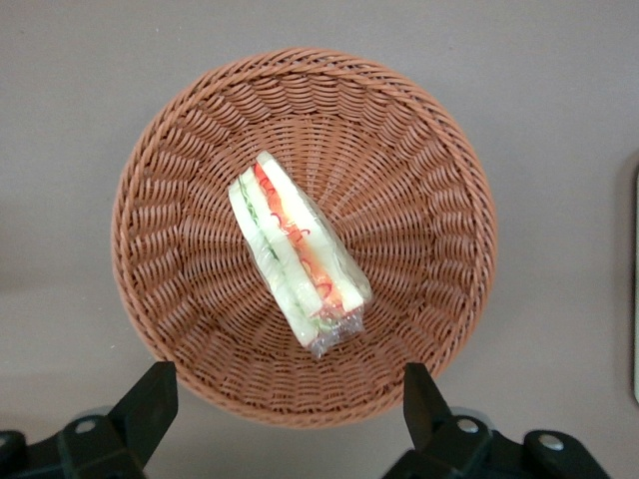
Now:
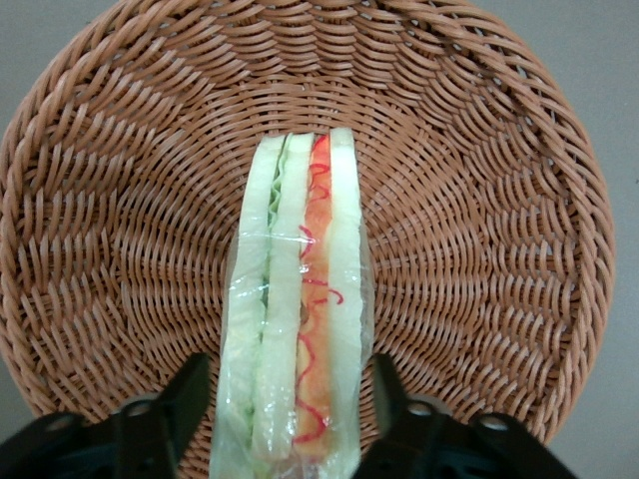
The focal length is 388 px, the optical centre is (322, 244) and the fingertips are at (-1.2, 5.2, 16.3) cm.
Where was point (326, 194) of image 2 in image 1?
[273, 190]
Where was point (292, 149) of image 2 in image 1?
[245, 181]
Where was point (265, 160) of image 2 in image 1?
[235, 197]
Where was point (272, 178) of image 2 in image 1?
[244, 203]
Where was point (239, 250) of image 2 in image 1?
[250, 246]
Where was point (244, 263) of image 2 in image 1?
[256, 249]
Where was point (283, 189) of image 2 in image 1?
[252, 203]
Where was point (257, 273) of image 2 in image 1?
[264, 248]
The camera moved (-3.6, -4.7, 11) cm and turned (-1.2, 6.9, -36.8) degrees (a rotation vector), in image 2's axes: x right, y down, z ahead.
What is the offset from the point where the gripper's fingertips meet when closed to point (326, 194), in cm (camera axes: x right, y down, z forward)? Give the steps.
Match in image 1: (273, 190)
Lens distortion: small
With the camera's turn undone = (273, 190) rotated by (1.2, -6.9, 36.8) degrees = (274, 148)
Parallax in x = 274 - 326 = -52 px
Pixels from centre = 274 - 322 = -48 px
Depth = (focal length * move right - pixels from centre * move ahead) / parallax = (388 * (-3.6) - (-48) * 11) / (-52) = (-1396.8 - (-528)) / (-52) = -868.8 / (-52) = 16.7 cm
Right of the camera = (x - centre x) * depth / focal length = (326 - 322) * 16.7 / 388 = 0.2 cm
Down from the camera = (y - centre y) * depth / focal length = (194 - 244) * 16.7 / 388 = -2.2 cm
From the fingertips = (right, down, depth) - fingertips = (0.2, -2.2, 16.7) - (-1.2, 5.2, 16.3) = (1.4, -7.4, 0.4) cm
Between the fingers? no
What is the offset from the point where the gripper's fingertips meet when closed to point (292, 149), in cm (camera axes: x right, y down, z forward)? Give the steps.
Match in image 1: (245, 181)
Lens distortion: small
With the camera's turn undone = (245, 181) rotated by (1.2, -6.9, 36.8) degrees = (256, 122)
Parallax in x = 256 - 292 = -36 px
Pixels from centre = 256 - 322 = -66 px
Depth = (focal length * move right - pixels from centre * move ahead) / parallax = (388 * (-3.6) - (-66) * 11) / (-36) = (-1396.8 - (-726)) / (-36) = -670.8 / (-36) = 18.6 cm
Right of the camera = (x - centre x) * depth / focal length = (292 - 322) * 18.6 / 388 = -1.4 cm
Down from the camera = (y - centre y) * depth / focal length = (149 - 244) * 18.6 / 388 = -4.6 cm
From the fingertips = (right, down, depth) - fingertips = (-1.4, -4.6, 18.6) - (-1.2, 5.2, 16.3) = (-0.2, -9.8, 2.3) cm
Between the fingers? no
